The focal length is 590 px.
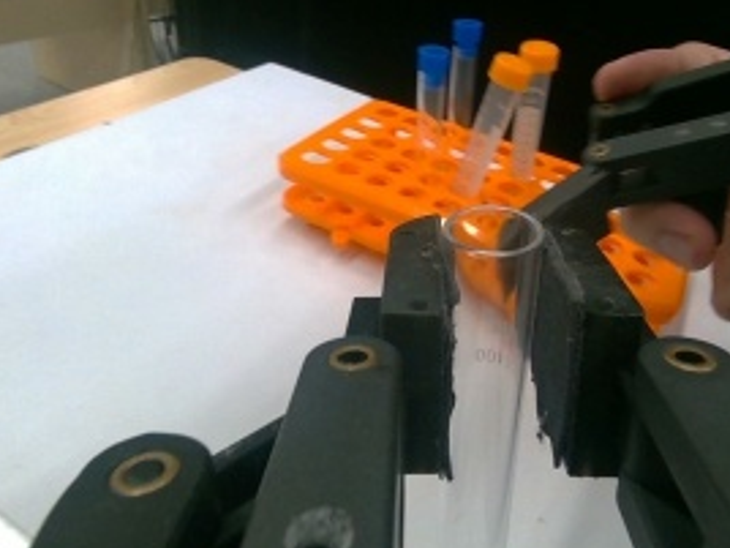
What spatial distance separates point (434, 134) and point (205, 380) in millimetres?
182

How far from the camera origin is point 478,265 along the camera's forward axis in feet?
0.283

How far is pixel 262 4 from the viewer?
137.9 centimetres

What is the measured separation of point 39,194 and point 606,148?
1.175 feet

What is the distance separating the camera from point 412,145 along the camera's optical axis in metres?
0.388

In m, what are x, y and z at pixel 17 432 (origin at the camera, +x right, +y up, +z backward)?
(-0.142, -0.065, -0.258)

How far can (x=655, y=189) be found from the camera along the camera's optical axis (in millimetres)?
165

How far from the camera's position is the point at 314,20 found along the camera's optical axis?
134.3 cm

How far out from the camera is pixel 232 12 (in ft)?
4.487

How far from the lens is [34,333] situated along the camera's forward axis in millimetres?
302

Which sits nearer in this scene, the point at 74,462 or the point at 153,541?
the point at 153,541

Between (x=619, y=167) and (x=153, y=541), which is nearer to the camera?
(x=153, y=541)

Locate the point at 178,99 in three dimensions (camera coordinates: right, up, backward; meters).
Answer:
(-0.160, 0.151, -0.523)

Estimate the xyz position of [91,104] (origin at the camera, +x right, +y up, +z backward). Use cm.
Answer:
(-24.0, 15.0, -54.1)

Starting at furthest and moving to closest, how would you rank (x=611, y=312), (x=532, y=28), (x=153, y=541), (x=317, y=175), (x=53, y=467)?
1. (x=532, y=28)
2. (x=317, y=175)
3. (x=53, y=467)
4. (x=611, y=312)
5. (x=153, y=541)

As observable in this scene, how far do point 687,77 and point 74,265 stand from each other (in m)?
0.316

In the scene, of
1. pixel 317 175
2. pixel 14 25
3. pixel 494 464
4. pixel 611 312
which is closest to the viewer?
pixel 611 312

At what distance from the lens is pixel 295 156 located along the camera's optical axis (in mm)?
363

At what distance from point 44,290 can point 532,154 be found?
0.931ft

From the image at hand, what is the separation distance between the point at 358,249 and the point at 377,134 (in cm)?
8.2

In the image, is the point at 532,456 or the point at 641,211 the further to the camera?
the point at 532,456

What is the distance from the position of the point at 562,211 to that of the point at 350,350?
0.108 metres

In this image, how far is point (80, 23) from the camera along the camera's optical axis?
160.8 centimetres
